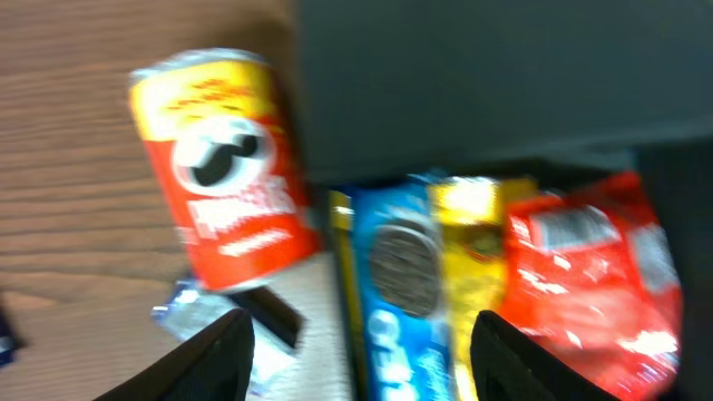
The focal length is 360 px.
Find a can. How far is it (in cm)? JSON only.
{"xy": [214, 133], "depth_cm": 15.3}
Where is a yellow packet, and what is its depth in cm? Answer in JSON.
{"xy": [471, 198], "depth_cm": 20.6}
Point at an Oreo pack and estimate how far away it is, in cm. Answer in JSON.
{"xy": [384, 227], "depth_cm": 16.8}
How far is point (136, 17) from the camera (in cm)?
21.3
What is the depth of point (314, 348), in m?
0.232
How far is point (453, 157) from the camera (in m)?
0.146
